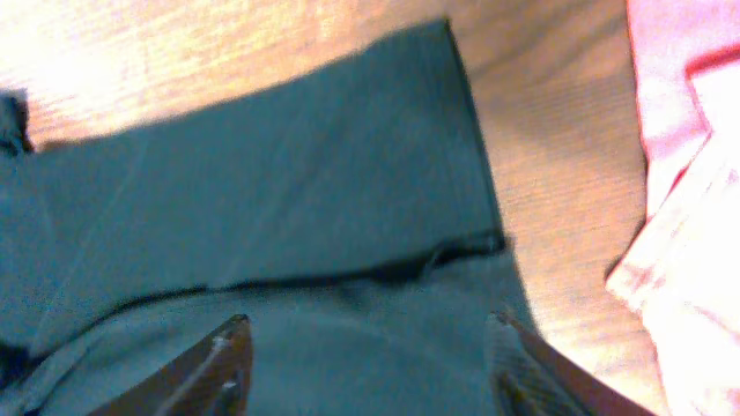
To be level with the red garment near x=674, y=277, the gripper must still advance 0.088 metres.
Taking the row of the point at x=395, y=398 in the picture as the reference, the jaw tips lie above it.
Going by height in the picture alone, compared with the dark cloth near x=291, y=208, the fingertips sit lower.
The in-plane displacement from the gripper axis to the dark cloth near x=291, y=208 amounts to 0.052 metres to the left and 0.036 metres down.
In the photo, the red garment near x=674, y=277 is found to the right of the gripper.
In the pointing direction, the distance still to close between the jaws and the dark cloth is 0.160 metres.
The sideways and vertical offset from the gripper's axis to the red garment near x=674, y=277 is 0.158 metres to the right and 0.042 metres down.
